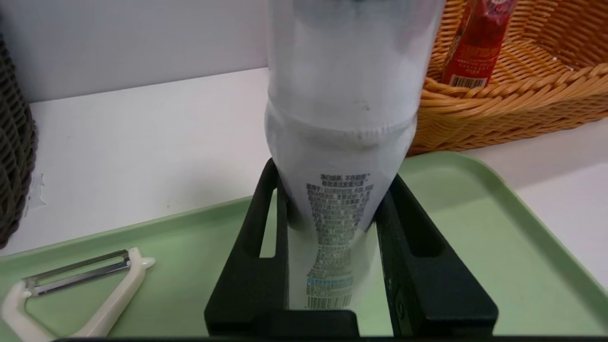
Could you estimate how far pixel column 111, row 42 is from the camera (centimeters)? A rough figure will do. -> I'd say 26 cm.
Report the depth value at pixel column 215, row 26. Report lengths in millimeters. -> Roughly 275 mm from the viewpoint.
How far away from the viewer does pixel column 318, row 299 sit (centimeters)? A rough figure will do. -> Roughly 13 cm.
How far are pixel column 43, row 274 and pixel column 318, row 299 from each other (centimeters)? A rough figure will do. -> Around 16 cm, point to point.
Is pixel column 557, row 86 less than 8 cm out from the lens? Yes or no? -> no
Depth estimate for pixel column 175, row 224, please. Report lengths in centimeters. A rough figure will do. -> Looks like 19 cm.
